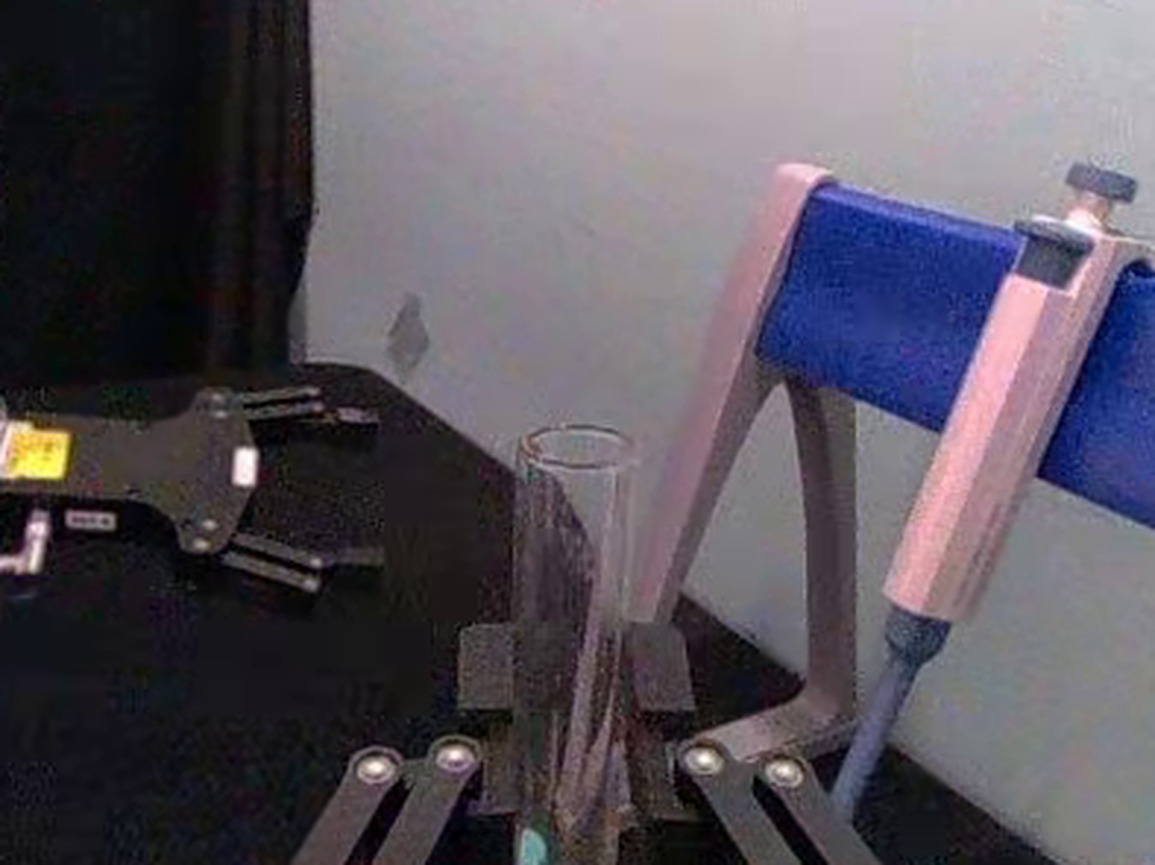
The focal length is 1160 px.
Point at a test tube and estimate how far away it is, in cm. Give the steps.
Position in the image: (573, 526)
Edge pixels: (514, 657), (622, 659)
Size in the image = √((622 − 514)² + (659 − 657)²) = 108 px
True size ≈ 1.4 cm
Depth = focal length × true size / size in the image = 1160 × 1.4 / 108 = 15.0 cm
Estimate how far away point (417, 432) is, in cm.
87.0
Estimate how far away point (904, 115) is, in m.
0.52
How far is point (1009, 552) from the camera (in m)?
0.49
